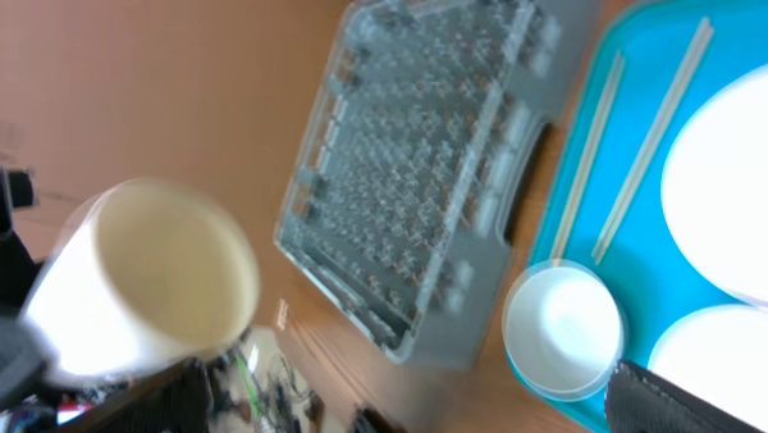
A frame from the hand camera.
Which direction and how far sideways to align the fingertips with the small white bowl at x=565, y=333 (cm)?
Answer: 15.9 centimetres to the right
What depth would a depth sensor at the camera report for the small white bowl at x=565, y=333 (cm)?
Answer: Approx. 41.7 centimetres
